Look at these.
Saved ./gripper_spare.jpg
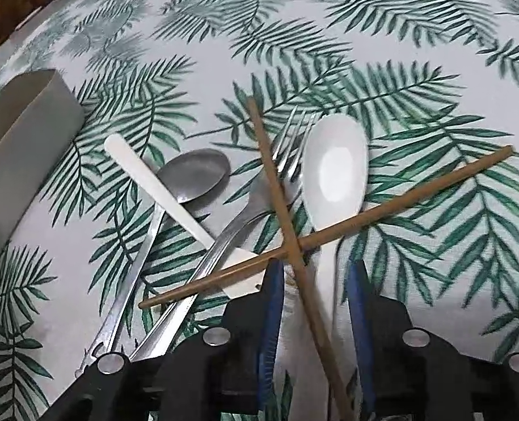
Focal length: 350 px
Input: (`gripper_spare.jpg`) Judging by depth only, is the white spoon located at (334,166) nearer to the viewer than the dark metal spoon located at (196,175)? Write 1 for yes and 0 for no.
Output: 1
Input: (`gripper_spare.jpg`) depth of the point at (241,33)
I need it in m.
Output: The camera is 0.297 m from the point at (241,33).
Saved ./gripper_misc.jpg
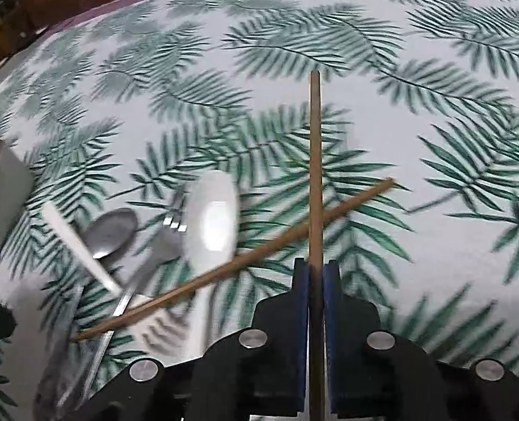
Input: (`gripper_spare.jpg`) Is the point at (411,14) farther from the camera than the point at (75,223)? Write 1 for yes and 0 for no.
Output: 1
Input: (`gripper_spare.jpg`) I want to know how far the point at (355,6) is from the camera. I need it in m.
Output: Somewhere near 0.284 m.
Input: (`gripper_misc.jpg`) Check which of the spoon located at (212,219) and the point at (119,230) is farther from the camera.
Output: the point at (119,230)
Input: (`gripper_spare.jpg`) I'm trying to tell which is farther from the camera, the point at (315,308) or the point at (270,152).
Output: The point at (270,152) is the more distant one.
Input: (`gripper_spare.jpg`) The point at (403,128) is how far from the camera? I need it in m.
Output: The point at (403,128) sits about 0.186 m away.
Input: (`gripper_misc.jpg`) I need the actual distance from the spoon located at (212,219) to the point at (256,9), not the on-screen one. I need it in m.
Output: Close to 0.347 m.
